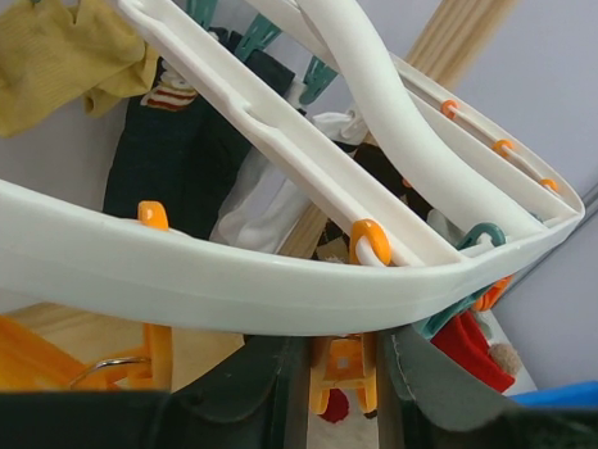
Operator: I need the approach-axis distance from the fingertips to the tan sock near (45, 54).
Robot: ~226 millimeters
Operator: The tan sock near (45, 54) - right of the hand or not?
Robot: no
